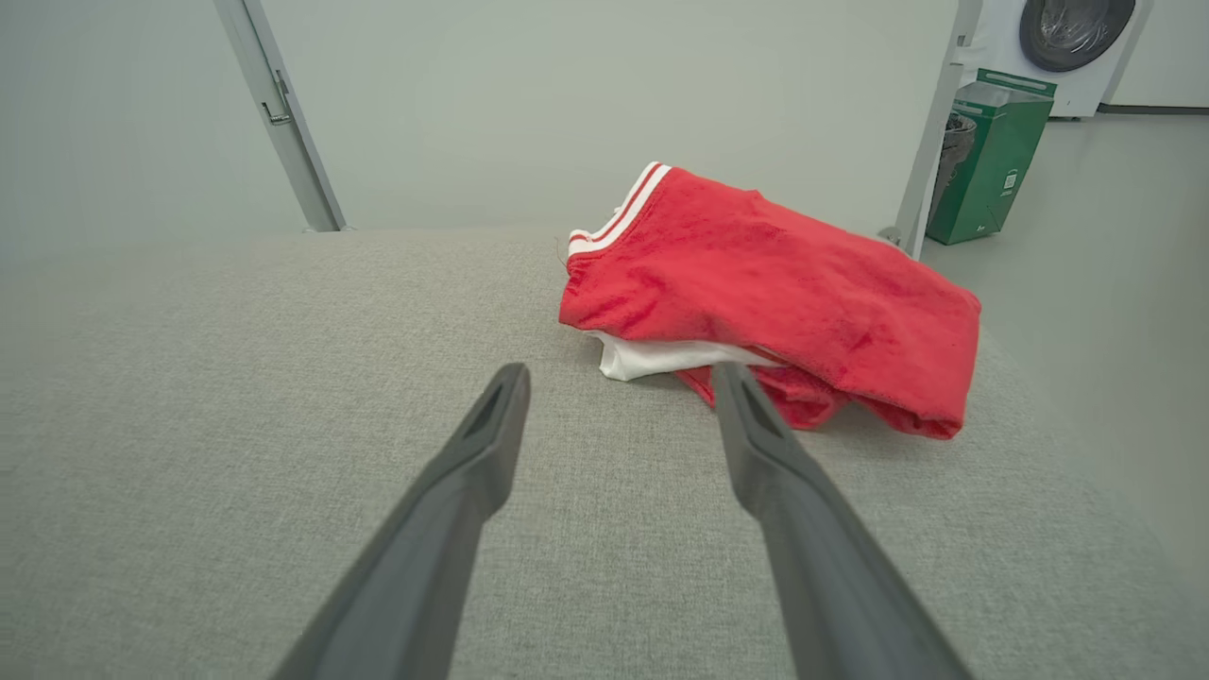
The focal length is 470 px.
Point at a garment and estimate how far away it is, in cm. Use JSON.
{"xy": [783, 293], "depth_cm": 21.7}
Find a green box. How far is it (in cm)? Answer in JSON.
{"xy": [987, 156], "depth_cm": 120.5}
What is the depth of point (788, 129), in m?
0.621
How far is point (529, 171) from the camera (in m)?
0.702
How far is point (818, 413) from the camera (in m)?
0.220
